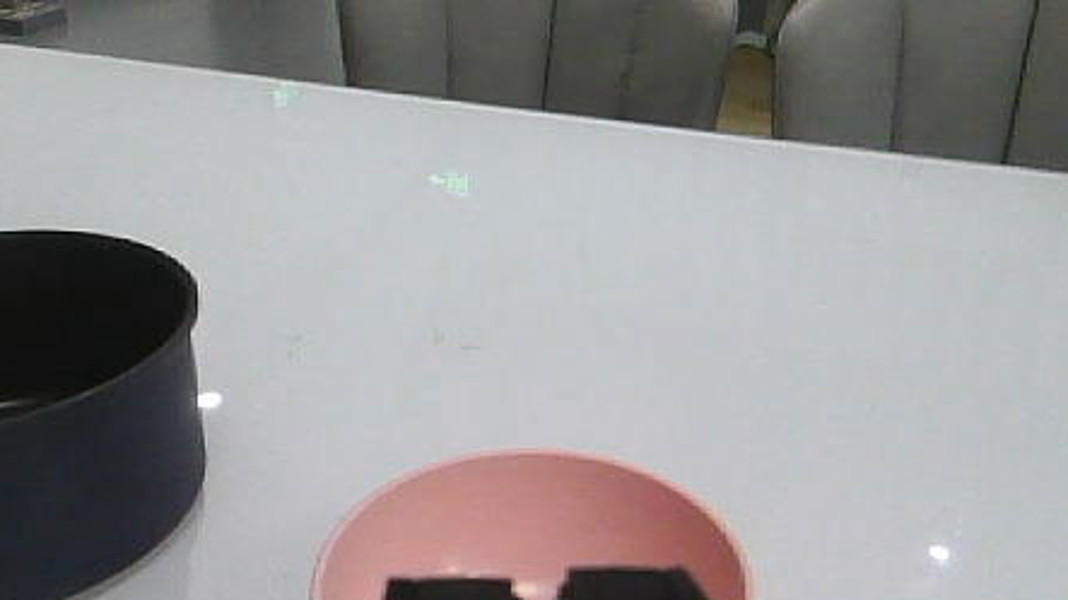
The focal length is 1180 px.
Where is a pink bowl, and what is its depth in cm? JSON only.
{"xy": [526, 516], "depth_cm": 42.8}
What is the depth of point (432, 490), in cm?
42.0
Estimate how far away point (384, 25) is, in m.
1.431
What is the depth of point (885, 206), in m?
0.795
